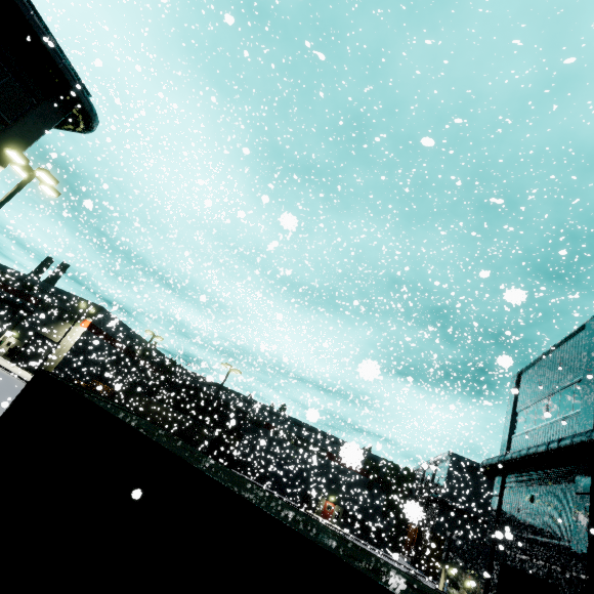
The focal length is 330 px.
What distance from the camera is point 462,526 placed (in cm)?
4368

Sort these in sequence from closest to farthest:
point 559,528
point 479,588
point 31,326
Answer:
point 559,528, point 479,588, point 31,326

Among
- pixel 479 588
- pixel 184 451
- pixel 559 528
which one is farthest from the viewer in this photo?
pixel 479 588

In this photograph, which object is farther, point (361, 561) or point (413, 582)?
point (413, 582)

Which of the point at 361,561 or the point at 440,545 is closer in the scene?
the point at 361,561

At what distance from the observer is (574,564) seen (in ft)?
35.8

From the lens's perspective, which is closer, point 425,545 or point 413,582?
point 413,582

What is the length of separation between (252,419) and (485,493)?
35370mm

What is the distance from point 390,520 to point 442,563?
81.6 ft

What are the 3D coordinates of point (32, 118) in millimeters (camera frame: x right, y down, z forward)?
(-11876, -7957, 14498)

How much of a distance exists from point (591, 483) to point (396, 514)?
1608 inches

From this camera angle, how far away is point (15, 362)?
4049 centimetres

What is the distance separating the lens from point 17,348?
40971 mm

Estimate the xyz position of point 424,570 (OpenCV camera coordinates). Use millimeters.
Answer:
(16195, 35145, 41469)

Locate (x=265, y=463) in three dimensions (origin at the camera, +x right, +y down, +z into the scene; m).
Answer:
(-5.03, 26.16, 50.40)

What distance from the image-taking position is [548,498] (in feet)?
45.8

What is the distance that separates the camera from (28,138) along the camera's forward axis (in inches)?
573

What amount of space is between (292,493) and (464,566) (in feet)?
108

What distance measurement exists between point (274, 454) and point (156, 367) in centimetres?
2521

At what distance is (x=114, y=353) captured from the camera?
46871mm

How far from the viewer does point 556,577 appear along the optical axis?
11.8 meters

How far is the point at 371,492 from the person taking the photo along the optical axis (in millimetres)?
46711

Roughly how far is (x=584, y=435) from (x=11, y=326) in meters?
57.9
